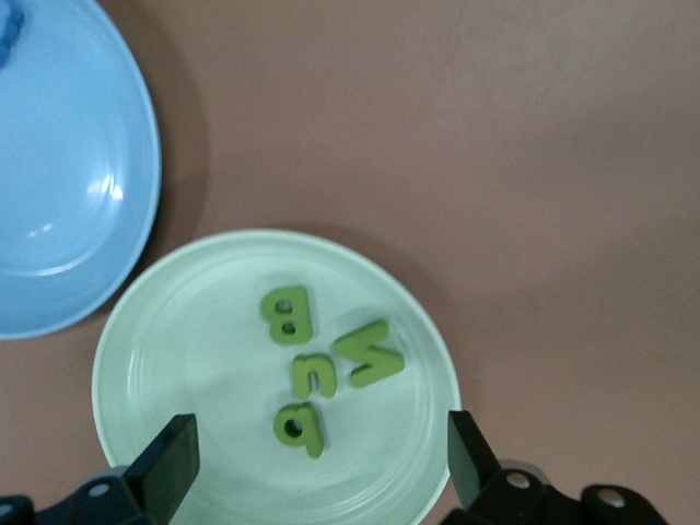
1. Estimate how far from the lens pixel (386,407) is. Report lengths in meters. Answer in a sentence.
Its depth is about 0.237 m.
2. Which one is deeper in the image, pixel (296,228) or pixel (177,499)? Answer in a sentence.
Pixel (296,228) is farther.
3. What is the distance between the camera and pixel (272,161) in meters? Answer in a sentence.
I'd say 0.225 m.
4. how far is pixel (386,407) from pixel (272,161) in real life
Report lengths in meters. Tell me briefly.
0.149 m or so.
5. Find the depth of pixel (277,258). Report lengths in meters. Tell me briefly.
About 0.224 m.
